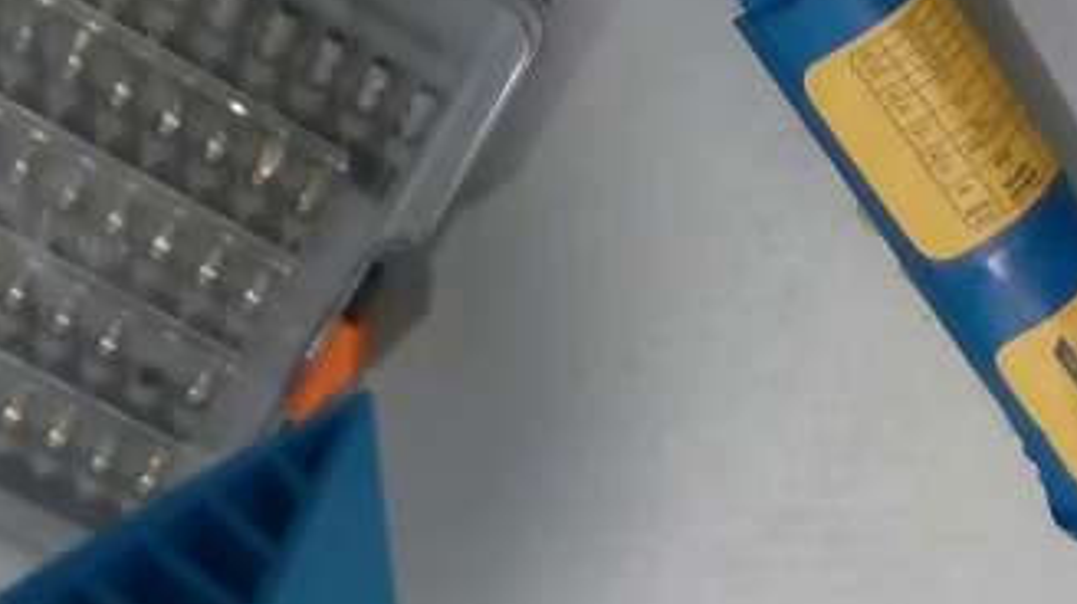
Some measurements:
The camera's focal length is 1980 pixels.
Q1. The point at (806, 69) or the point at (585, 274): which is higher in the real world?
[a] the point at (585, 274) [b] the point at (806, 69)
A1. b

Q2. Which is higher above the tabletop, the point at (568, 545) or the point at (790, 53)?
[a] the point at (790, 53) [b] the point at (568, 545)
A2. a

